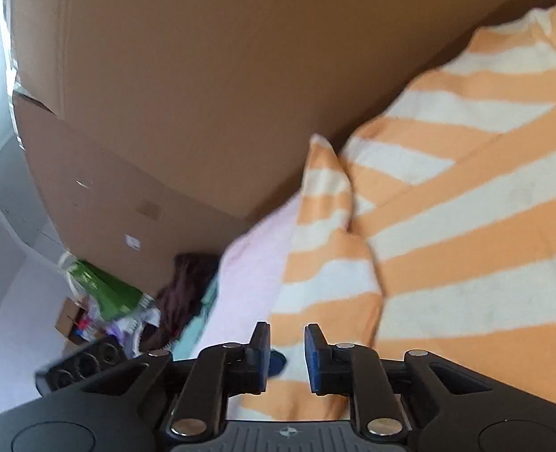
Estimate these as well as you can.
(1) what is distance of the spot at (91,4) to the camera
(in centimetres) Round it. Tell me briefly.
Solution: The depth of the spot at (91,4) is 23 centimetres.
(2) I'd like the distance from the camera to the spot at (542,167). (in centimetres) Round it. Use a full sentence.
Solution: The distance from the camera to the spot at (542,167) is 10 centimetres.
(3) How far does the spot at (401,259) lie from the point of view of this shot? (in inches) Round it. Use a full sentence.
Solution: Seen from the camera, the spot at (401,259) lies at a depth of 6 inches.
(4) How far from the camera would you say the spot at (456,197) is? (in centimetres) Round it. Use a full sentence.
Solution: The spot at (456,197) appears at a camera distance of 14 centimetres.
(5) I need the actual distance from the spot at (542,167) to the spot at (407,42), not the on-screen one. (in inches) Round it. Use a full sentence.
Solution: The direct distance between the spot at (542,167) and the spot at (407,42) works out to 7 inches.
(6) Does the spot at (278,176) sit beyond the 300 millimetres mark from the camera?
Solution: yep
